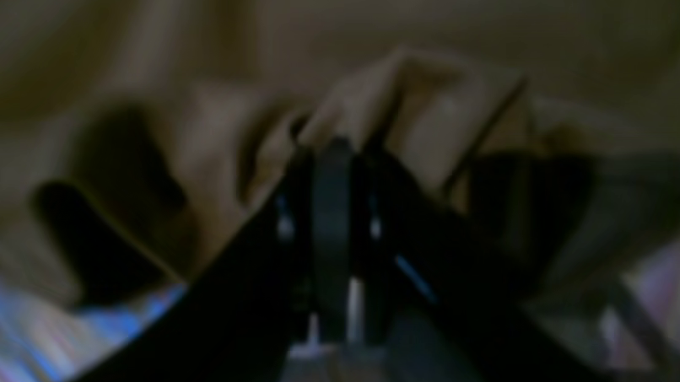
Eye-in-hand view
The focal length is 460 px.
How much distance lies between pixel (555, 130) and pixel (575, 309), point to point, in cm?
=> That's roughly 5.6 cm.
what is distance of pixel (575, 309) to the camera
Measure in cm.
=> It's about 14.3 cm away.
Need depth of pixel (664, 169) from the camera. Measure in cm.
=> About 13.4 cm from the camera.
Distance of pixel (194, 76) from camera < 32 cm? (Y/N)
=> Y
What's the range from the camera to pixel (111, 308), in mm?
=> Pixel (111, 308) sits about 143 mm away.
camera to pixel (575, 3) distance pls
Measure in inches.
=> Close to 5.4 in.
